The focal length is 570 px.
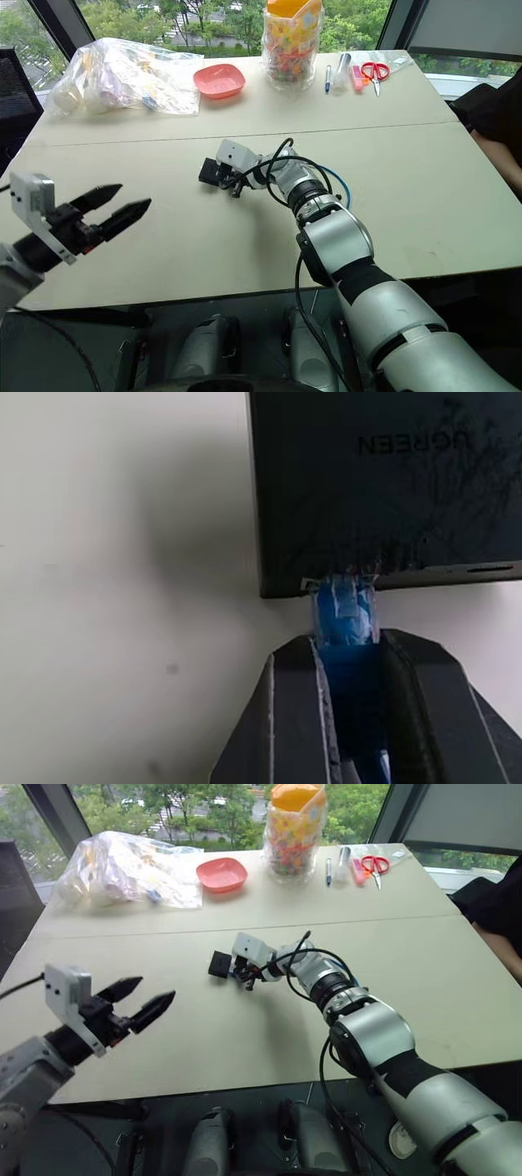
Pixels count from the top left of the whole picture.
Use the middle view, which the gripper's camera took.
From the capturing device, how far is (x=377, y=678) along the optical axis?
0.303ft

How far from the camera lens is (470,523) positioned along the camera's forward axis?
0.306 feet

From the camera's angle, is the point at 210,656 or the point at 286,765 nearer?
the point at 286,765

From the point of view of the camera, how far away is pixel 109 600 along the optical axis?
0.360 feet

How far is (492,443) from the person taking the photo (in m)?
0.094

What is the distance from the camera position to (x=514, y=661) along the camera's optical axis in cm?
10.8

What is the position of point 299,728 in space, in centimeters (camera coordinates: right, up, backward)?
(0.5, -1.7, -6.8)

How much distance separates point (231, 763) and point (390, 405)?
6.1 cm

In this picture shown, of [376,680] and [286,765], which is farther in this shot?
[376,680]

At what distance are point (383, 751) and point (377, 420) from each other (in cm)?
5.3

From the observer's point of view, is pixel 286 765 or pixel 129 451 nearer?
pixel 286 765

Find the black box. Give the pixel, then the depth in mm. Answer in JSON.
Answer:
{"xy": [412, 454], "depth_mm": 91}

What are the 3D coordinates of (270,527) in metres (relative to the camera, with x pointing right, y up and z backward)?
(0.002, 0.010, -0.092)

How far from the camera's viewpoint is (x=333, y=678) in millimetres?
93

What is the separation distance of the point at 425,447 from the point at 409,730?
0.150ft

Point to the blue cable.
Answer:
[342,615]

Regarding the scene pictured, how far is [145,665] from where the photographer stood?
106mm

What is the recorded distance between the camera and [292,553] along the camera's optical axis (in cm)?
9.1
